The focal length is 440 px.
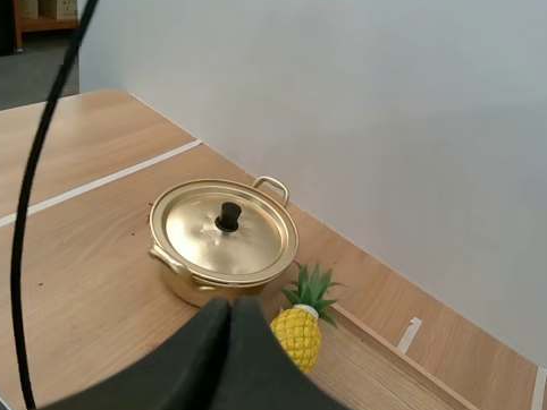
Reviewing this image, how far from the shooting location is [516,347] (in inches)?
22.66

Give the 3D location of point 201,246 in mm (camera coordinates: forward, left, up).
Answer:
(471, 76, -44)

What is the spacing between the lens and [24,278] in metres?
0.47

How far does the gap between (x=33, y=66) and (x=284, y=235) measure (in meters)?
2.13

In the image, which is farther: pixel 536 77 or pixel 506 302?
pixel 506 302

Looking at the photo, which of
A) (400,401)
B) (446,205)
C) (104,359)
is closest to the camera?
(104,359)

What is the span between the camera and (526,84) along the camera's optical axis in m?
0.46

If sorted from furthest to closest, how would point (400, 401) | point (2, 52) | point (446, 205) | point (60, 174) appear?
point (2, 52) > point (60, 174) > point (446, 205) > point (400, 401)

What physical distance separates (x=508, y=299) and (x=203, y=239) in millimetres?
395

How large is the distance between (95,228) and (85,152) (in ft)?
0.54

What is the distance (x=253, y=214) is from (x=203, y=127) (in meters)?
0.27

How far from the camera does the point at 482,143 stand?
503mm

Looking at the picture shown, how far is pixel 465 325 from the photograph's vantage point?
0.59m

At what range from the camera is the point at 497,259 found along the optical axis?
0.55m

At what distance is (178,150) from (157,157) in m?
0.05

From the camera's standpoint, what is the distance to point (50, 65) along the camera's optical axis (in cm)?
220.2

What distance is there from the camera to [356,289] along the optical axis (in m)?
0.59

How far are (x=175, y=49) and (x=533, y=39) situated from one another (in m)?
0.52

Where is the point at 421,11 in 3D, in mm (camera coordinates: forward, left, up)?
(487, -168, 219)

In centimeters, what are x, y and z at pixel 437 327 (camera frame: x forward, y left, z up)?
(57.3, -21.5, -16.2)

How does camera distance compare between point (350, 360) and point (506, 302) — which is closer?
point (350, 360)

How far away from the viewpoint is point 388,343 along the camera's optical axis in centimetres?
49.9

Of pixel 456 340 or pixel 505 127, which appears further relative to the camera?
pixel 456 340
